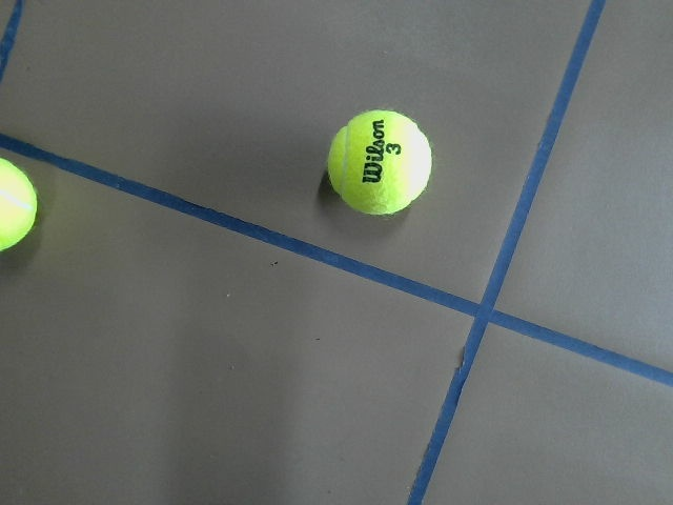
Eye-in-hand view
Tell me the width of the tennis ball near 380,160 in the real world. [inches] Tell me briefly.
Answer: The span of the tennis ball near 380,160 from edge to edge is 2.5 inches.
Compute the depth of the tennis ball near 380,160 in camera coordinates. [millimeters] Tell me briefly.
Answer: Relative to the camera, the tennis ball near 380,160 sits at a depth of 296 millimeters.
